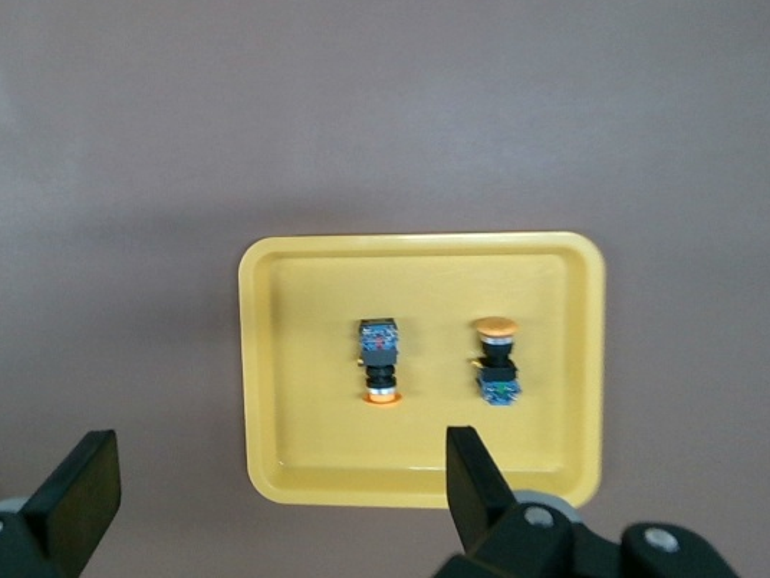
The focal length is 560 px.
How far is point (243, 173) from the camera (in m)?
0.548
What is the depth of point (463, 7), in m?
0.511
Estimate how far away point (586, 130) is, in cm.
50.9
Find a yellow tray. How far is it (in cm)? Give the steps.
Position in the image: (321, 447)
Endpoints: (243, 374), (602, 367)
Span in pixels = sqrt((602 - 243)^2 + (374 - 367)^2) = 359 px
Physical span: about 33.6 cm
Distance from the camera = focal length * physical span / span in pixels = 560 * 33.6 / 359 = 52.4 cm
